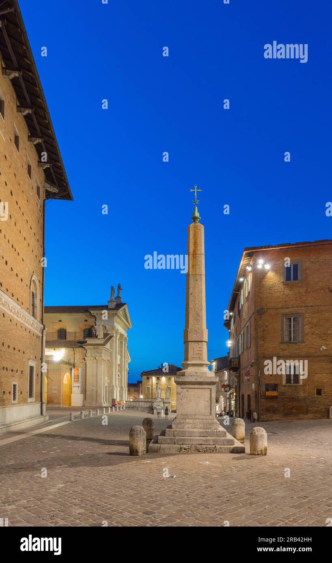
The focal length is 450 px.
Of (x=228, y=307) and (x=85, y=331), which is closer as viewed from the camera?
(x=228, y=307)

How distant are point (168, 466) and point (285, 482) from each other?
2.61 m

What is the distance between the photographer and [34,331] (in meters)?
25.1

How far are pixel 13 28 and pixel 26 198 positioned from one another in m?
7.88

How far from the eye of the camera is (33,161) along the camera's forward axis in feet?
81.6

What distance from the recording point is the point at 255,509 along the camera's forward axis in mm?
6176

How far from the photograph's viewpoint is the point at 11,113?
66.1 ft

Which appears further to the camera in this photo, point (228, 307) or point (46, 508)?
point (228, 307)

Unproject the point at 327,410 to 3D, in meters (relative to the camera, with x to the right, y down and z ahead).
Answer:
(8.67, 6.96, 24.20)

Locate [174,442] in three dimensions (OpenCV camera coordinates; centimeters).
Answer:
(22, 411, 1151)

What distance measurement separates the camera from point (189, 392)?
12109mm

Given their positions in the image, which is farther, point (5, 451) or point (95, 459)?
point (5, 451)

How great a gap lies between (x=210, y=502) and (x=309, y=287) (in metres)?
20.5

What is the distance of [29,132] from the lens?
23953mm

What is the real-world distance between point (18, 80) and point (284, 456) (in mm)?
18647

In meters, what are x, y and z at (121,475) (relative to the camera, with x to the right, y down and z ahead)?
(-0.84, 3.72, 8.61)

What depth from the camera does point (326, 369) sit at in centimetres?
2458

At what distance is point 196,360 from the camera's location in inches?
495

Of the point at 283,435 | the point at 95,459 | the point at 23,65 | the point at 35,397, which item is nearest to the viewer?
the point at 95,459

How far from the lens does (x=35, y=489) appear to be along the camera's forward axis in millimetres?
7531

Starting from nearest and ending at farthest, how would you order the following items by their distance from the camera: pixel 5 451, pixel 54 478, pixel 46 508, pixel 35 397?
pixel 46 508 < pixel 54 478 < pixel 5 451 < pixel 35 397

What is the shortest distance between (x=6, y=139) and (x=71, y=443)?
41.8ft

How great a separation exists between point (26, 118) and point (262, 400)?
64.6 feet
